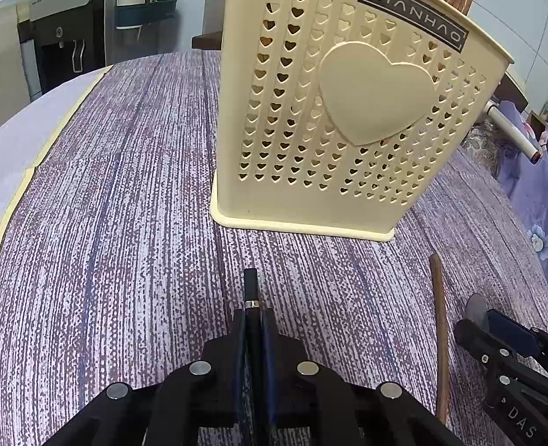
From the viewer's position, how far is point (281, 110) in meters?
0.107

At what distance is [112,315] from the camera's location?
110mm

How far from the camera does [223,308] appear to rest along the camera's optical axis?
0.126 m

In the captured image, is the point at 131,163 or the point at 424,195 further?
the point at 424,195

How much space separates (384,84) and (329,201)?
7.6 cm

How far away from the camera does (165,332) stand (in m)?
0.112

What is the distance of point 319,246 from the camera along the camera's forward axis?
0.546ft

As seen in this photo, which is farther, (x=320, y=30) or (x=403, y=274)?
(x=403, y=274)

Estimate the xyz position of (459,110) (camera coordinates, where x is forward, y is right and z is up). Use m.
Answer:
(0.102, 0.093, 0.058)

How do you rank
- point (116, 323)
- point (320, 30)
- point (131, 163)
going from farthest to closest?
point (131, 163) > point (116, 323) > point (320, 30)

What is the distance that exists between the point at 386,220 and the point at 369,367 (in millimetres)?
95

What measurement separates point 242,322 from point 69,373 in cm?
9.0

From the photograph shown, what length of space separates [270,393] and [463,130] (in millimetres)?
150

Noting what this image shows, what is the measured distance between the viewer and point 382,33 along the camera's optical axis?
3.11 inches

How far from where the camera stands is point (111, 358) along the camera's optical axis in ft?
0.316

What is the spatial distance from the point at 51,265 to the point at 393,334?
0.206m

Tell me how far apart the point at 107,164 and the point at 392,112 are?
0.197m

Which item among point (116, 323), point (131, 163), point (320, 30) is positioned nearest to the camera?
point (320, 30)

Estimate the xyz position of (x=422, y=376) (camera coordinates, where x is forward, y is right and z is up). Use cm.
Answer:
(11.9, 8.8, -8.5)

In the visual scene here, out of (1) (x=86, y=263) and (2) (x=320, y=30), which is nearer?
(2) (x=320, y=30)

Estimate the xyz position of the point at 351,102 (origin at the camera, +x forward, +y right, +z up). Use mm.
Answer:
(103, 33, 52)

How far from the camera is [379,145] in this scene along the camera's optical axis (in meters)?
0.123

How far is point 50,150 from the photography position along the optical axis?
18.2 centimetres
